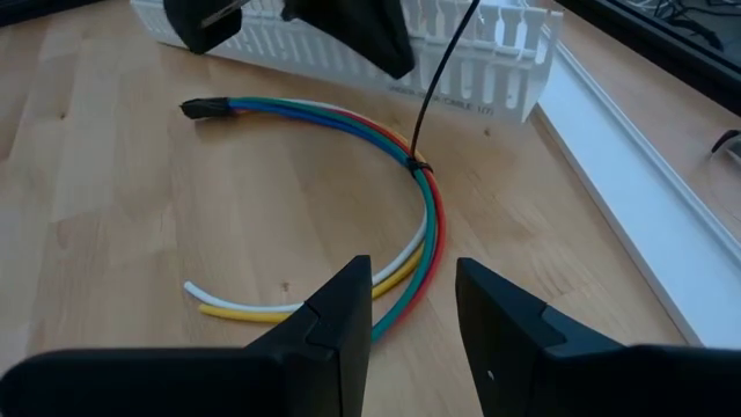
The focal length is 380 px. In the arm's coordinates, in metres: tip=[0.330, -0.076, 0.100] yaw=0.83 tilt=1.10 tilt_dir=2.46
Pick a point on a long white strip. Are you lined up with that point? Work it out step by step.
Long white strip: pixel (680, 243)
Spot straight below the gripper: (417, 383)
Offset right in the image ≈ 0.150 m
Offset up in the image ≈ 0.065 m
Image right, in the arm's axes = (cos(yaw), sin(yaw)) = (cos(0.83), sin(0.83)) = (0.675, 0.738)
Image up, in the arm's axes = (-sin(yaw), cos(yaw)) = (-0.738, 0.675)
Move = offset right * image right + offset up * image up = 0.150 * (0.675, 0.738) + 0.065 * (-0.738, 0.675) = (0.053, 0.155) m
Target = tip + move = (0.330, -0.076) + (0.053, 0.155) = (0.383, 0.079) m
Distance to move = sqrt(0.053^2 + 0.155^2) = 0.164 m
Lined up (within 0.02 m)? 0.164 >= 0.02, so no
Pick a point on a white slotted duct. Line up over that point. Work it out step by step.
White slotted duct: pixel (494, 75)
Spot straight below the gripper: (417, 383)
Offset right in the image ≈ 0.060 m
Offset up in the image ≈ 0.152 m
Image right, in the arm's axes = (cos(yaw), sin(yaw)) = (cos(0.83), sin(0.83)) = (0.675, 0.738)
Image up, in the arm's axes = (-sin(yaw), cos(yaw)) = (-0.738, 0.675)
Move = offset right * image right + offset up * image up = 0.060 * (0.675, 0.738) + 0.152 * (-0.738, 0.675) = (-0.072, 0.147) m
Target = tip + move = (0.330, -0.076) + (-0.072, 0.147) = (0.258, 0.071) m
Distance to move = sqrt((-0.072)^2 + 0.147^2) = 0.164 m
Lined up before the move (within 0.02 m)? 0.164 >= 0.02, so no
